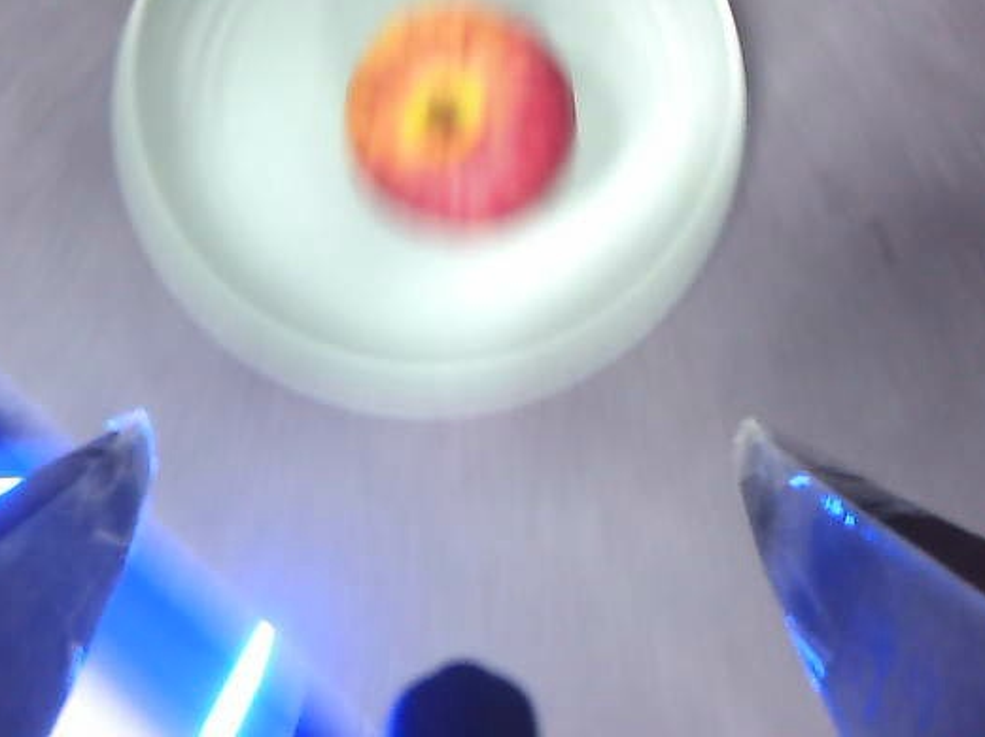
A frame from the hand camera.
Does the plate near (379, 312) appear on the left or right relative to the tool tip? left
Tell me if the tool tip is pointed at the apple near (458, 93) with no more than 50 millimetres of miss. Yep.
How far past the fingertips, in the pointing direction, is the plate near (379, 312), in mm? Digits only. 155
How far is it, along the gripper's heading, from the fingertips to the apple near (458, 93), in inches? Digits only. 4.7
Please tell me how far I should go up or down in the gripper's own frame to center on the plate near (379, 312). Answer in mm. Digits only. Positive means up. -44
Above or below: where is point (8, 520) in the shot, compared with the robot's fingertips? Below.
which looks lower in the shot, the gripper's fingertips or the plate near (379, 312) The gripper's fingertips.
